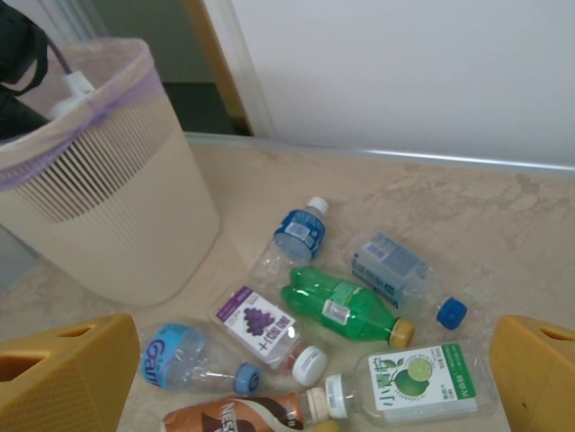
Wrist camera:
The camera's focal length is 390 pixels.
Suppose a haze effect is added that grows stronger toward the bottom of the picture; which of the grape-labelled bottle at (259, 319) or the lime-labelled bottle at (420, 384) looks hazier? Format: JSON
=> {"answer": "the lime-labelled bottle"}
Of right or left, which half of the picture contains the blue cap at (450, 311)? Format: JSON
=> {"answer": "right"}
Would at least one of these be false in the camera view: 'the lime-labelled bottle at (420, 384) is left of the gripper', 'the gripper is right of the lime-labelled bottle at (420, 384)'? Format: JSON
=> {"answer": "yes"}
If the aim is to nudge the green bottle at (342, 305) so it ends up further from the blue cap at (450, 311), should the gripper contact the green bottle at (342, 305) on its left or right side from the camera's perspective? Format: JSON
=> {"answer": "right"}
